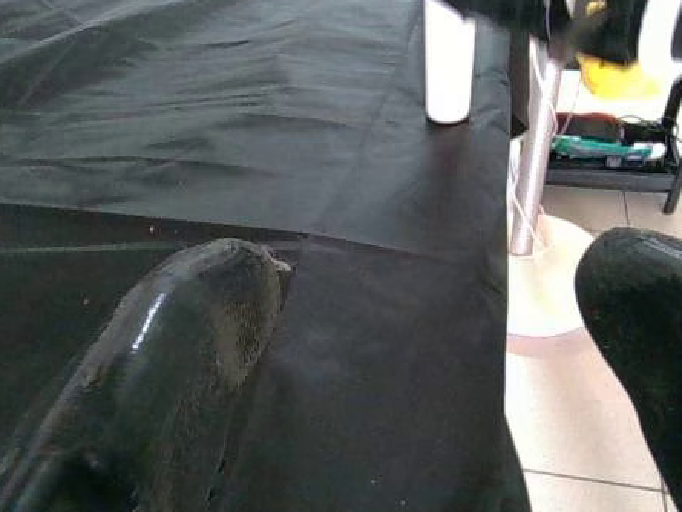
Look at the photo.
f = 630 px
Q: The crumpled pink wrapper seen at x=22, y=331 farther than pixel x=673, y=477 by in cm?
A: Not found
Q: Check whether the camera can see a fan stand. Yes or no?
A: Yes
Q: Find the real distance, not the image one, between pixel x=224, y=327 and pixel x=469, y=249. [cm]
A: 22.7 cm
